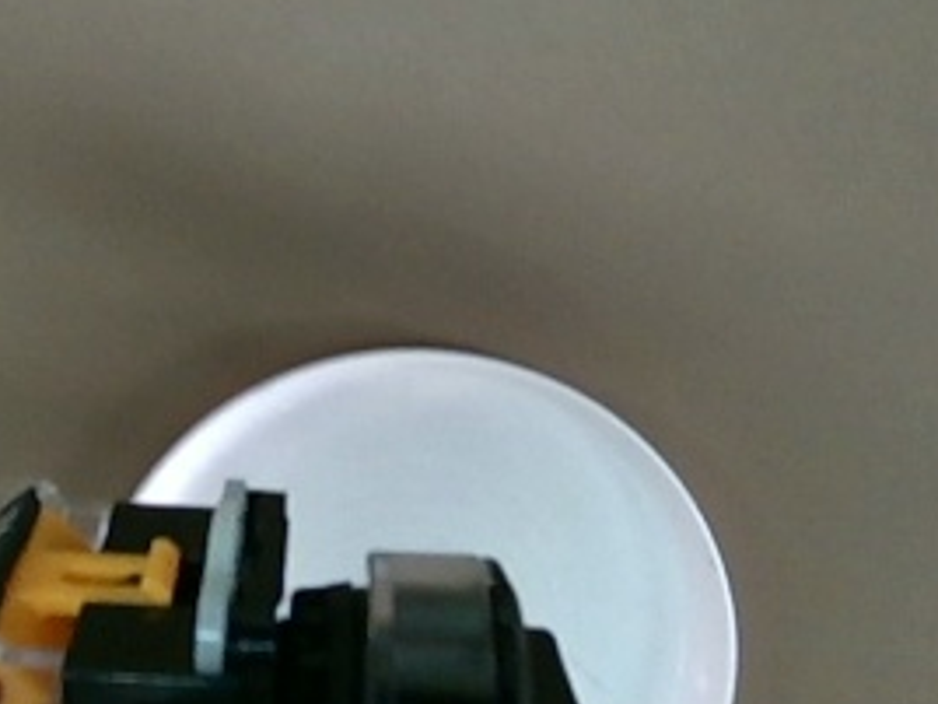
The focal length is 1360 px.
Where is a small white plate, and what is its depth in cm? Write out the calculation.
Location: (411, 450)
Opposite edges: (250, 389), (737, 659)
Apparent span = sqrt((737 - 250)^2 + (659 - 389)^2) = 557 px
Real span: about 16.0 cm
Distance from the camera = focal length * real span / apparent span = 1360 * 16.0 / 557 = 39.1 cm
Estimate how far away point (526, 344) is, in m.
0.390
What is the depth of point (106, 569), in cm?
13.0
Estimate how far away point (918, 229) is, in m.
0.381
